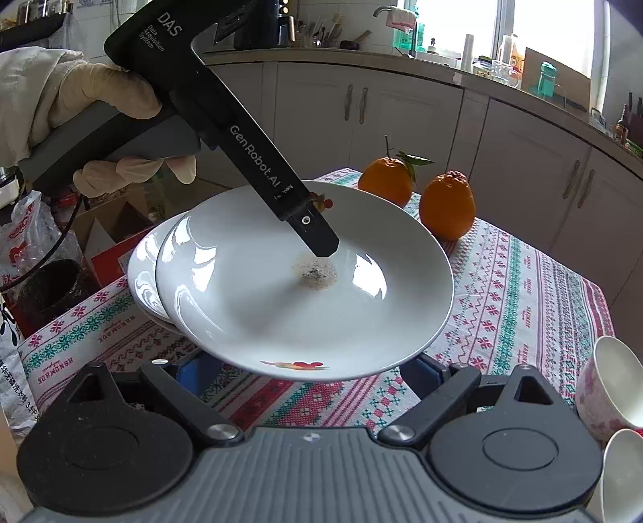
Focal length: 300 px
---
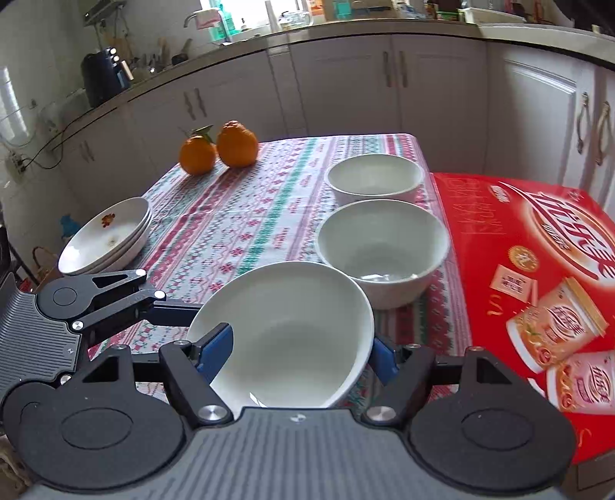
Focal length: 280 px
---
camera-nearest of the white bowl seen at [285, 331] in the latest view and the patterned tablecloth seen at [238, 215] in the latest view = the white bowl
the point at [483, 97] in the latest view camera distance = 79.7 centimetres
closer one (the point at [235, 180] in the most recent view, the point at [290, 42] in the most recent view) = the point at [235, 180] in the most recent view
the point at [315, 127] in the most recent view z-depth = 106.5 centimetres
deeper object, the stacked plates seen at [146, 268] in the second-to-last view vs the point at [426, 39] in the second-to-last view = the point at [426, 39] in the second-to-last view
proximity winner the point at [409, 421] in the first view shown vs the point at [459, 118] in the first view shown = the point at [409, 421] in the first view shown
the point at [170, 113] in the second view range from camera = 108.7 centimetres
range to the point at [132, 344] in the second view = 25.1 centimetres
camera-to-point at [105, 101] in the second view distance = 106.2 centimetres
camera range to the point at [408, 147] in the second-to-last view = 94.7 centimetres
